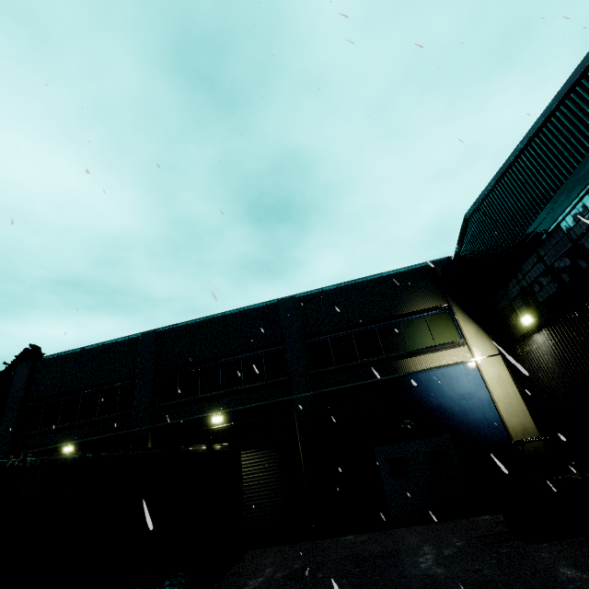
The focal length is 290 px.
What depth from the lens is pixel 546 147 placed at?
309 inches

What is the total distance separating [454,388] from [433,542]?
5.55m

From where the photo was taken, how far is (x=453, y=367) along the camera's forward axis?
12.6m

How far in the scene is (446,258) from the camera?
14562 millimetres

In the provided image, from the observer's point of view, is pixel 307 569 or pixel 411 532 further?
pixel 411 532

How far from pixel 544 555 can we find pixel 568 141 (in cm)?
977

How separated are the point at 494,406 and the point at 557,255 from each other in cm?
641

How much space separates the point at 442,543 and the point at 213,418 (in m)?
9.62

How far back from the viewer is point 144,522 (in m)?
6.66

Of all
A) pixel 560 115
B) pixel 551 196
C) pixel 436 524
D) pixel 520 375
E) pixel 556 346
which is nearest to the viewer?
pixel 560 115

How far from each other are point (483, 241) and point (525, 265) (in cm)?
223

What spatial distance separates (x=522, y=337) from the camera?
35.7 feet

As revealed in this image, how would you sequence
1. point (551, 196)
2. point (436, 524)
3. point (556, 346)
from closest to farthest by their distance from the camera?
1. point (551, 196)
2. point (556, 346)
3. point (436, 524)

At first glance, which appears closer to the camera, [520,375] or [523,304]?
[523,304]

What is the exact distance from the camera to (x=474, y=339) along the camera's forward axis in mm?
12719

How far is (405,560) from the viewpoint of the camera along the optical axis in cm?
780

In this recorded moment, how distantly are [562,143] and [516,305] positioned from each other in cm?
577

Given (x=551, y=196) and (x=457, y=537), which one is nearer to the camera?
(x=551, y=196)

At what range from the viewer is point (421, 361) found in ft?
42.6

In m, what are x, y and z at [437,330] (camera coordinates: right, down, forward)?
(6.57, 1.67, 13.52)

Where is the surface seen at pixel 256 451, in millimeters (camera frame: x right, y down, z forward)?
(-1697, 6972, 13086)

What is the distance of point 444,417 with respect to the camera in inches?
468

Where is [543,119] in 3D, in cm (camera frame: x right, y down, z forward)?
(639, -450, 756)
